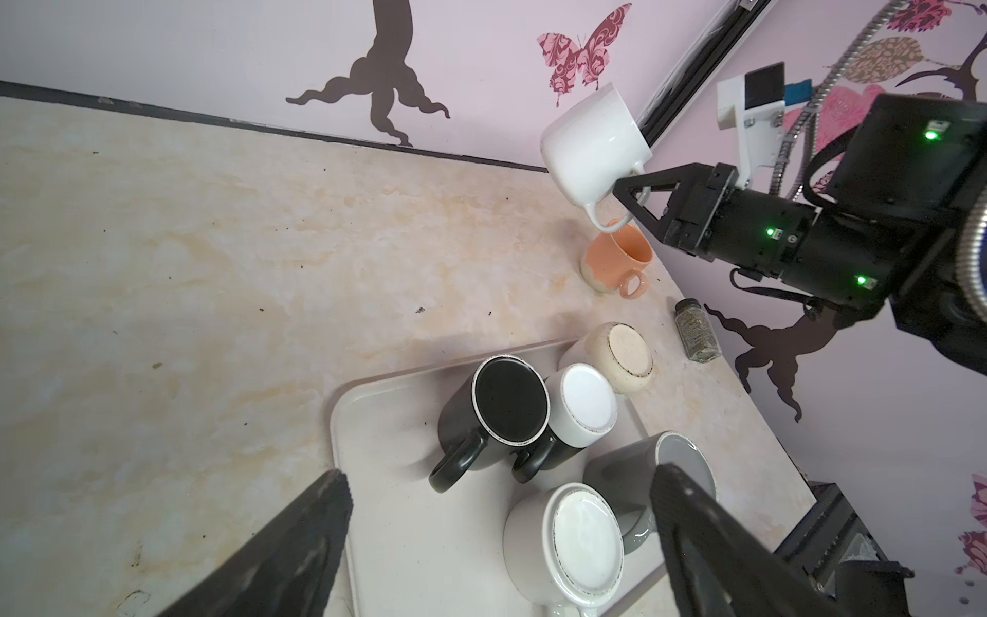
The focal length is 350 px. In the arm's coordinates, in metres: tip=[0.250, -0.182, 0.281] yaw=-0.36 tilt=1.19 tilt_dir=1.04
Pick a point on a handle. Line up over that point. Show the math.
Handle: at (460, 455)
Going straight down, the gripper lands at: (368, 564)
Error right in the image: about 0.049 m
Error up in the image: about 0.065 m
Image right, in the arm's axes = (cos(yaw), sin(yaw)) = (cos(-0.36), sin(-0.36)) = (0.936, -0.352)
Image up, in the arm's axes = (-sin(yaw), cos(yaw)) = (0.352, 0.936)
Move = error right * image right + error up * image up = 0.049 * (0.936, -0.352) + 0.065 * (0.352, 0.936) = (0.069, 0.044) m
Goal = tip + move = (0.250, -0.182) + (0.069, 0.044) = (0.319, -0.138) m
Length of the move = sqrt(0.069^2 + 0.044^2) = 0.082 m
Lined up to begin with (within 0.02 m)? 0.082 >= 0.02, so no
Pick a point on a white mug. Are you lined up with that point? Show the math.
White mug: at (594, 146)
Going straight down, the gripper lands at: (368, 564)
Error right in the image: about 0.111 m
Error up in the image: about 0.289 m
Image right, in the arm's axes = (cos(yaw), sin(yaw)) = (cos(-0.36), sin(-0.36)) = (0.936, -0.352)
Image up, in the arm's axes = (-sin(yaw), cos(yaw)) = (0.352, 0.936)
Move = error right * image right + error up * image up = 0.111 * (0.936, -0.352) + 0.289 * (0.352, 0.936) = (0.206, 0.231) m
Goal = tip + move = (0.250, -0.182) + (0.206, 0.231) = (0.456, 0.049) m
Length of the move = sqrt(0.206^2 + 0.231^2) = 0.310 m
Lined up (within 0.02 m)? 0.310 >= 0.02, so no
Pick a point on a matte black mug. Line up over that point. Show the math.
Matte black mug: at (495, 414)
Going straight down, the gripper lands at: (368, 564)
Error right in the image: about 0.074 m
Error up in the image: about 0.094 m
Image right, in the arm's axes = (cos(yaw), sin(yaw)) = (cos(-0.36), sin(-0.36)) = (0.936, -0.352)
Image up, in the arm's axes = (-sin(yaw), cos(yaw)) = (0.352, 0.936)
Move = error right * image right + error up * image up = 0.074 * (0.936, -0.352) + 0.094 * (0.352, 0.936) = (0.102, 0.062) m
Goal = tip + move = (0.250, -0.182) + (0.102, 0.062) = (0.352, -0.120) m
Length of the move = sqrt(0.102^2 + 0.062^2) = 0.119 m
Lined up to begin with (within 0.02 m)? 0.119 >= 0.02, so no
